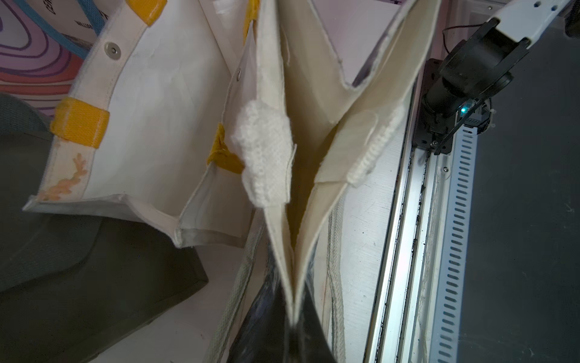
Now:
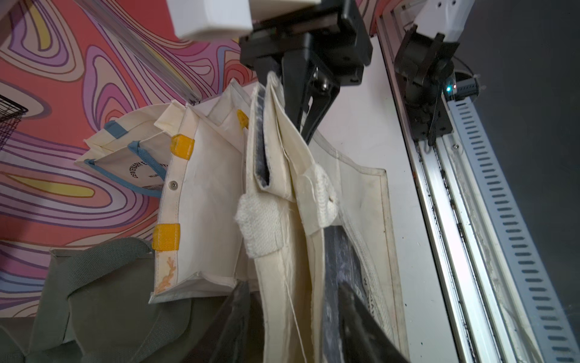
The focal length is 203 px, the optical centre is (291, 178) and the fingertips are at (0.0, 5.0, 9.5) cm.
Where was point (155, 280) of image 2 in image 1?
[44, 180]
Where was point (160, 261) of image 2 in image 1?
[60, 155]
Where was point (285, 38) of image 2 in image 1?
out of view
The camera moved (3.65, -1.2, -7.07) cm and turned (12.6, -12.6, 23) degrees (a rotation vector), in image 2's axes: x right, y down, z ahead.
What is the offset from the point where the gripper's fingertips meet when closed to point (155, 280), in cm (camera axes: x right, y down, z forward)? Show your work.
Same point in image 1: (44, 180)
Lens distortion: small, but non-square pixels can throw off triangulation
Depth ≈ 26.5 cm
Right of the camera ≈ -17.8 cm
Down from the camera ≈ 12.5 cm
From the fingertips = (right, down, depth) − fingertips = (-17.8, 12.5, 26.5) − (0.0, 5.0, 9.5) = (-17.8, 7.5, 17.0) cm
Would the fingertips close on that exact spot? no
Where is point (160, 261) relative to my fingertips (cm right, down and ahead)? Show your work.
Same point in image 1: (60, 155)
Lens distortion: small
With the camera's turn undone = (60, 155) rotated by (-12.6, 12.6, -23) degrees = (151, 270)
Shift in x = 151 − 160 = -9 px, too small to triangulate
Depth ≈ 28.0 cm
Right of the camera ≈ -18.1 cm
Down from the camera ≈ 10.8 cm
From the fingertips = (right, down, depth) − fingertips = (-18.1, 10.8, 28.0) − (0.0, 5.0, 9.5) = (-18.1, 5.8, 18.5) cm
Would the fingertips close on that exact spot? no
